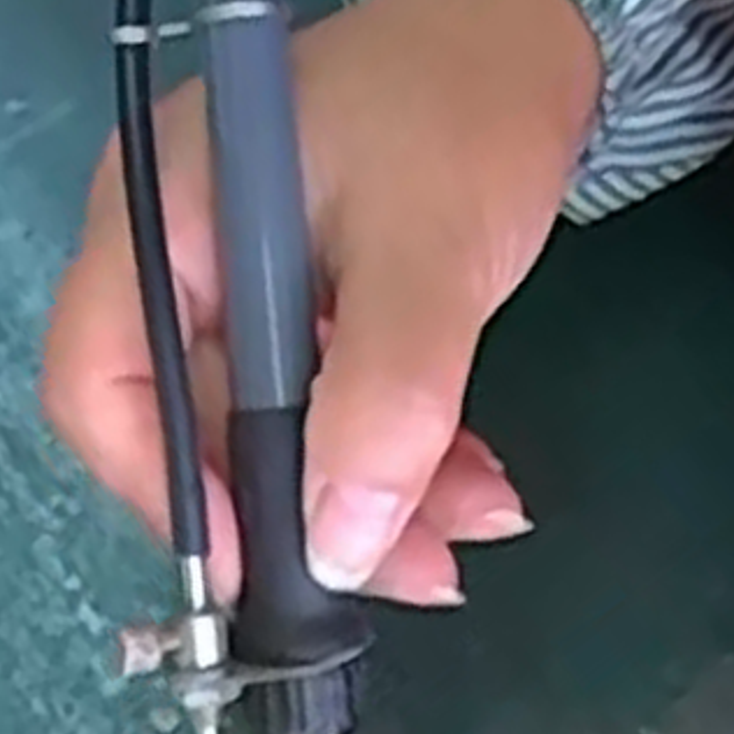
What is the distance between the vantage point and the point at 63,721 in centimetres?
34.4

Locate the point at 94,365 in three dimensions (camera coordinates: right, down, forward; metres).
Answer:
(-0.040, 0.000, 0.258)

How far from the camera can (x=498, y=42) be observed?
28.1cm

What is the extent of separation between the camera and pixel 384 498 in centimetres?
25.5

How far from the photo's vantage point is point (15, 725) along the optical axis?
34.3 centimetres

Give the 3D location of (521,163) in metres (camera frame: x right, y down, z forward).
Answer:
(0.024, -0.032, 0.273)

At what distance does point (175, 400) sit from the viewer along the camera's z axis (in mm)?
258

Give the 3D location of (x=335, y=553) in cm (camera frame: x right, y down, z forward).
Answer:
(-0.5, 2.8, 25.7)

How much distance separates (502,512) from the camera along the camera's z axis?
0.931 ft

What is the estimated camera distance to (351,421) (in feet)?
0.83

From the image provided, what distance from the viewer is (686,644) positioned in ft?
1.15

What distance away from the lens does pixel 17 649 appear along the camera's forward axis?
1.144 ft
